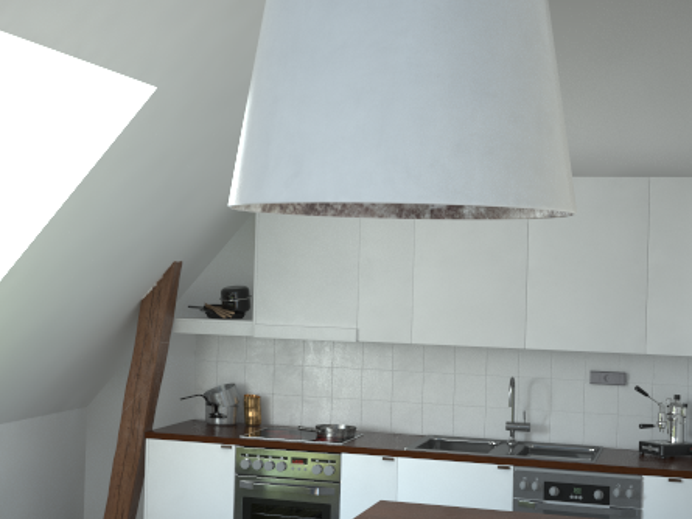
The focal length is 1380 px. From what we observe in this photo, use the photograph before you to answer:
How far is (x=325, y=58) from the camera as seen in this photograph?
2.57m

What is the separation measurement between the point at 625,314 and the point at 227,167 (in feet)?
7.16

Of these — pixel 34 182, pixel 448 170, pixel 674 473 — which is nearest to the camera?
pixel 448 170

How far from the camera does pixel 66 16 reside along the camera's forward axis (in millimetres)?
4684

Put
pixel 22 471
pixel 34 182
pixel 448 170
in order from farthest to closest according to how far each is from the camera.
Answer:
pixel 22 471
pixel 34 182
pixel 448 170

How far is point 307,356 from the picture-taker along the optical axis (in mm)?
8133

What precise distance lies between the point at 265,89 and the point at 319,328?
16.4ft

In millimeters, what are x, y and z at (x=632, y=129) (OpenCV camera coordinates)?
(1543, -706, 7722)

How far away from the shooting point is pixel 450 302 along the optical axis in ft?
24.5

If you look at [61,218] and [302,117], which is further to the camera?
[61,218]

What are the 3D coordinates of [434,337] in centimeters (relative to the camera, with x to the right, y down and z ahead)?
(47, 42, 749)

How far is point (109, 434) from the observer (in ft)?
27.7

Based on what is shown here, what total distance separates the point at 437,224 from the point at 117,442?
2179 millimetres

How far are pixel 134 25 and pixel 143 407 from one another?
10.2ft

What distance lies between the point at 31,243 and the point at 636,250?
10.3ft

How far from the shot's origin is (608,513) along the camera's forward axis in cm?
694

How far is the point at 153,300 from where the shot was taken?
772cm

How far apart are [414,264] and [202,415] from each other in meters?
1.71

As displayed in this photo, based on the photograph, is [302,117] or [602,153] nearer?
[302,117]

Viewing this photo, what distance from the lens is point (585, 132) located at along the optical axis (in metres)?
7.78

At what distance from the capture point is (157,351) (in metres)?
7.72

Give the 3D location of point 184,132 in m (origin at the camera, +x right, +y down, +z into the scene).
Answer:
(-0.75, -0.59, 6.38)

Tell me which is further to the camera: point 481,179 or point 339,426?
point 339,426
